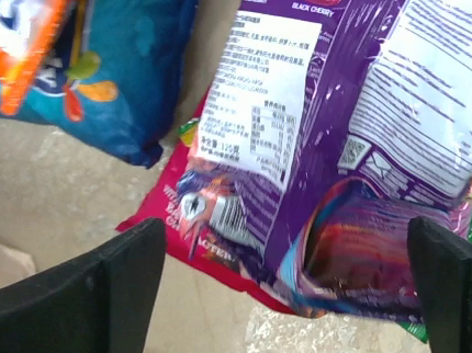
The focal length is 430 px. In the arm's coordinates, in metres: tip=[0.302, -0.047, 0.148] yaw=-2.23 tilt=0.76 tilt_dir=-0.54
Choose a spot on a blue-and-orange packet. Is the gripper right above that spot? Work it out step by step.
Blue-and-orange packet: at (128, 54)
Where the gripper would land: (286, 225)
Gap right in the picture ≈ -0.094 m
Gap up in the picture ≈ 0.070 m
Picture right, in the arm's axes = (cos(yaw), sin(yaw)) = (cos(-2.23), sin(-2.23)) = (-0.612, -0.790)
Picture up, in the arm's axes = (-sin(yaw), cos(yaw)) = (0.790, -0.612)
Move = gap right * picture right + gap up * picture up = -0.094 * (-0.612, -0.790) + 0.070 * (0.790, -0.612) = (0.113, 0.031) m
Goal = tip + move = (0.302, -0.047) + (0.113, 0.031) = (0.415, -0.016) m
Distance to move = sqrt(0.113^2 + 0.031^2) = 0.117 m
Lined up (within 0.02 m)? 0.117 >= 0.02, so no
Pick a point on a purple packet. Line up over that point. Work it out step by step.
Purple packet: at (403, 76)
Where the gripper would land: (286, 225)
Gap right in the picture ≈ 0.038 m
Gap up in the picture ≈ 0.050 m
Picture right, in the arm's axes = (cos(yaw), sin(yaw)) = (cos(-2.23), sin(-2.23)) = (-0.612, -0.790)
Picture up, in the arm's axes = (-sin(yaw), cos(yaw)) = (0.790, -0.612)
Move = gap right * picture right + gap up * picture up = 0.038 * (-0.612, -0.790) + 0.050 * (0.790, -0.612) = (0.016, -0.061) m
Goal = tip + move = (0.302, -0.047) + (0.016, -0.061) = (0.318, -0.108) m
Distance to move = sqrt(0.016^2 + (-0.061)^2) = 0.063 m
Already lined up (within 0.02 m)? 0.063 >= 0.02, so no
